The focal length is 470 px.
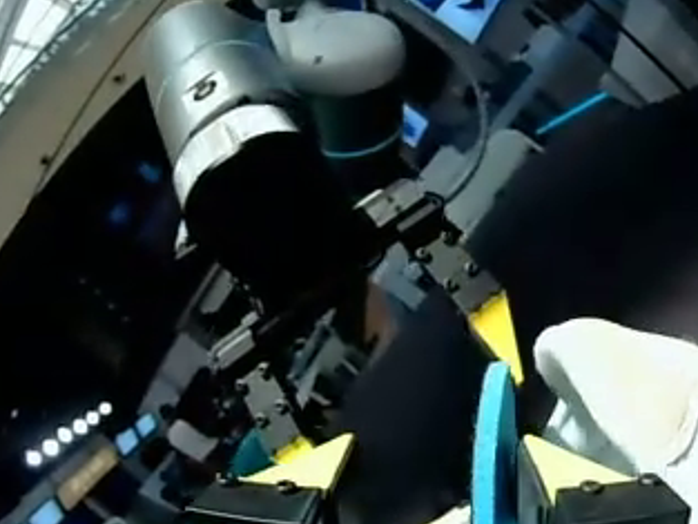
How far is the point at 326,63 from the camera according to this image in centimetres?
33.4

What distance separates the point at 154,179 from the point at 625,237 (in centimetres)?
592.1

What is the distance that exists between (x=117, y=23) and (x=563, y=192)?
18.196 ft

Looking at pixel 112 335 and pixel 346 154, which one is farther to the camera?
pixel 112 335

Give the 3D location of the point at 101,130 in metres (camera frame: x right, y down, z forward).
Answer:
(-3.031, -1.524, 4.962)

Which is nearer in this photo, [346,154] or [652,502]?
[652,502]

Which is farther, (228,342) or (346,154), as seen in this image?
(346,154)

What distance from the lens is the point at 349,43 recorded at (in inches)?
13.28

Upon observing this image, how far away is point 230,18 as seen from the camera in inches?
13.05

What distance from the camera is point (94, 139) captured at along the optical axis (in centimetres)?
497.5

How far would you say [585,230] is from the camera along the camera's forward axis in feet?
1.426

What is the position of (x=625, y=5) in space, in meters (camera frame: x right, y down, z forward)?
(1.324, -1.316, 1.815)

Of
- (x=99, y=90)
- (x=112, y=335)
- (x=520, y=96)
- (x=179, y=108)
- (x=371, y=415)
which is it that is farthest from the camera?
(x=112, y=335)

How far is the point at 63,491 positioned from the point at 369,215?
20.524 feet

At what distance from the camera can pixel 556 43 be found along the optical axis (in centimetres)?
191.2

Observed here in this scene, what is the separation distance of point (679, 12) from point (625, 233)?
1689 mm

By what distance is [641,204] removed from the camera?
0.352m

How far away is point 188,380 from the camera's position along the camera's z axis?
558.7 cm

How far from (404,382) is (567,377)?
1.943ft

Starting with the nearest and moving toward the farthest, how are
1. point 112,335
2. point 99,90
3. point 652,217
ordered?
point 652,217 < point 99,90 < point 112,335

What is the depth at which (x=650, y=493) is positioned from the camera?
0.068 meters

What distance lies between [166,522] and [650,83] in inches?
238.54

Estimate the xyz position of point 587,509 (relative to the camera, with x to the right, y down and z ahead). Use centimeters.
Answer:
(4.1, 4.6, 6.9)
